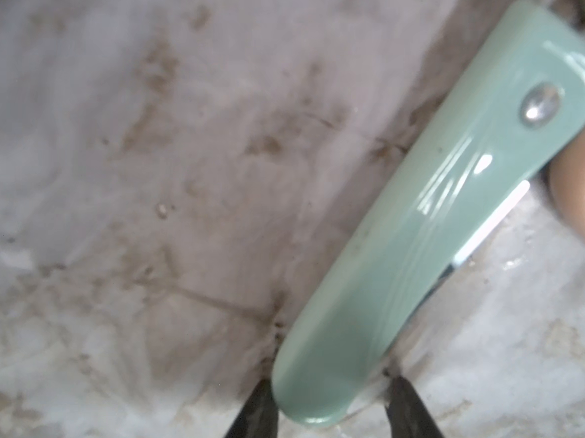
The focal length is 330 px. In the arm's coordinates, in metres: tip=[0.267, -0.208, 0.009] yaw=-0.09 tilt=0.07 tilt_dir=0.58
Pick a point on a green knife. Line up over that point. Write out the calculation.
Green knife: pixel (520, 101)
Spot straight below the gripper: (334, 394)
Error right in the image ≈ 0.031 m
Error up in the image ≈ 0.077 m
Image right, in the arm's axes = (cos(yaw), sin(yaw)) = (cos(-0.09), sin(-0.09)) = (0.996, -0.090)
Image up, in the arm's axes = (-sin(yaw), cos(yaw)) = (0.090, 0.996)
Move = error right × image right + error up × image up = 0.031 × (0.996, -0.090) + 0.077 × (0.090, 0.996) = (0.038, 0.074) m
Goal = tip + move = (0.267, -0.208) + (0.038, 0.074) = (0.305, -0.134) m
Distance to move = √(0.038² + 0.074²) = 0.083 m
Already lined up (within 0.02 m)? 0.083 ≥ 0.02, so no
